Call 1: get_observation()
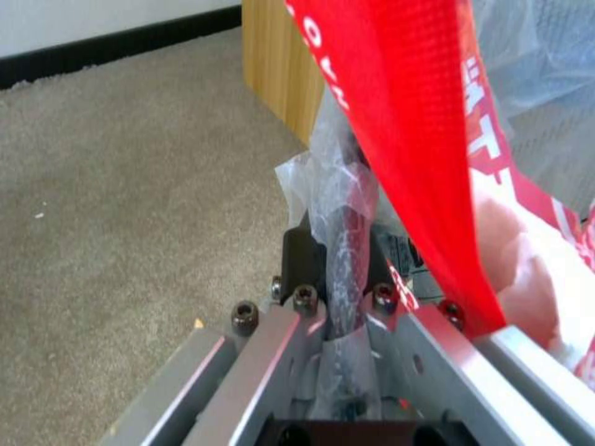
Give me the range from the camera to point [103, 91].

70.7 cm

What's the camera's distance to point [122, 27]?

77.7 cm

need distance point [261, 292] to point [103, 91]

57.0 cm

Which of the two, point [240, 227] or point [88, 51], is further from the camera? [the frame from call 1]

point [88, 51]

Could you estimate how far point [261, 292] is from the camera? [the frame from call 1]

46.0 cm

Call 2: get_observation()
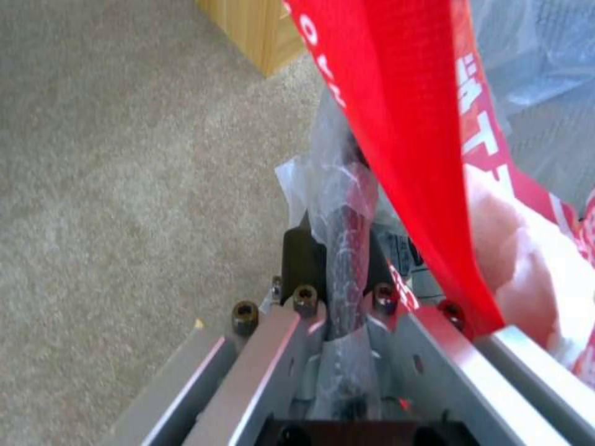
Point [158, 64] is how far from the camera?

53.1 cm

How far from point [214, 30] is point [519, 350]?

65.0 cm

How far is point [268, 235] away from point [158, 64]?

31.7 cm

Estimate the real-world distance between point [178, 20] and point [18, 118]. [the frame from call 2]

29.6 cm

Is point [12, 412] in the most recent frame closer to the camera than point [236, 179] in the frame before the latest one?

yes

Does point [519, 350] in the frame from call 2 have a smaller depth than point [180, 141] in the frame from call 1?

yes

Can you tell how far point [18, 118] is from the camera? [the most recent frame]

43.2 cm

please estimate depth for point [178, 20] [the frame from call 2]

58.6 cm

